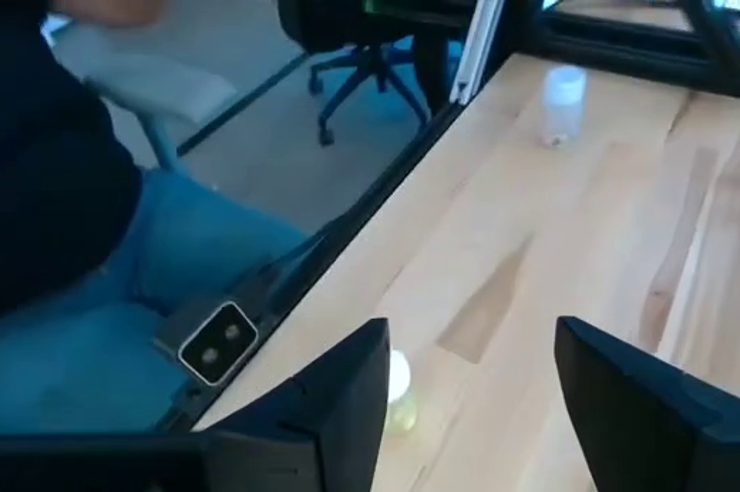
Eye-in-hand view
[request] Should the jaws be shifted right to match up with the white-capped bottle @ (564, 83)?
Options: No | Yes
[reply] Yes
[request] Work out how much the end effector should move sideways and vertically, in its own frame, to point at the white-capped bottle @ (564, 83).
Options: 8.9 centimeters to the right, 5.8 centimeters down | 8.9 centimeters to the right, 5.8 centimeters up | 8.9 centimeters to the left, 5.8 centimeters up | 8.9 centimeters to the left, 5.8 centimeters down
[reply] 8.9 centimeters to the right, 5.8 centimeters up
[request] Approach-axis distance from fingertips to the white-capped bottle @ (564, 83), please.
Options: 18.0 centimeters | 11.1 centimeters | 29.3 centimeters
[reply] 29.3 centimeters
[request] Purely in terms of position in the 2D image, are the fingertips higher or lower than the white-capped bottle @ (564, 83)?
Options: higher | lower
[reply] lower
